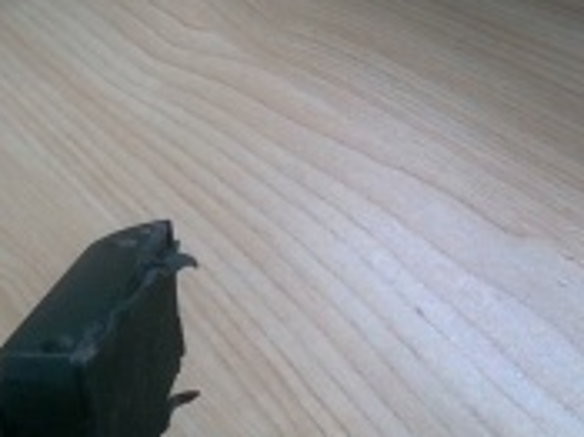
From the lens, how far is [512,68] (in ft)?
0.730

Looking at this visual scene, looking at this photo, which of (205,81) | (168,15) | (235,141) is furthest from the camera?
(168,15)

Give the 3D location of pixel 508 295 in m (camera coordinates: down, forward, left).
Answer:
(0.020, 0.184, -0.056)

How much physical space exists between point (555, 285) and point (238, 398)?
3.49 inches

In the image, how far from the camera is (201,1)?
0.299 metres

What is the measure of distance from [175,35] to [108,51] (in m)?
0.031

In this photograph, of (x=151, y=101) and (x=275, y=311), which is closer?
(x=275, y=311)

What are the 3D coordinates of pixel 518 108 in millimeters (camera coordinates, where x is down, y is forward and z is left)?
(-33, 214, -68)

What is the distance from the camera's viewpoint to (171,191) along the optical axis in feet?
0.814

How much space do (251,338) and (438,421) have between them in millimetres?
59

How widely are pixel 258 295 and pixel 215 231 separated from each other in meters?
0.030

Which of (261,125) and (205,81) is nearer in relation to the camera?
(261,125)

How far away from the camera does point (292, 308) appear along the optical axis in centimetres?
20.6

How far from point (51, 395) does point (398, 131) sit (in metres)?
0.172

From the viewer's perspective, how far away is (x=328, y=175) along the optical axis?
22.6 centimetres

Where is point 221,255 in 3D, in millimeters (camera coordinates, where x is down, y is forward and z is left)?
(11, 225, 21)

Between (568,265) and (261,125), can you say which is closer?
(568,265)

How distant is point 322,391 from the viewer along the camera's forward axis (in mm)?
189

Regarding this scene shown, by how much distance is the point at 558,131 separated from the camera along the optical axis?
0.204m

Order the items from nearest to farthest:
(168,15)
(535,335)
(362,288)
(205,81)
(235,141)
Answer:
(535,335) → (362,288) → (235,141) → (205,81) → (168,15)

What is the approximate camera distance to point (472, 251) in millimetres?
194

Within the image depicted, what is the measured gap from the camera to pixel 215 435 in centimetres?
19.4

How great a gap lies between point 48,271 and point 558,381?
16.7 cm
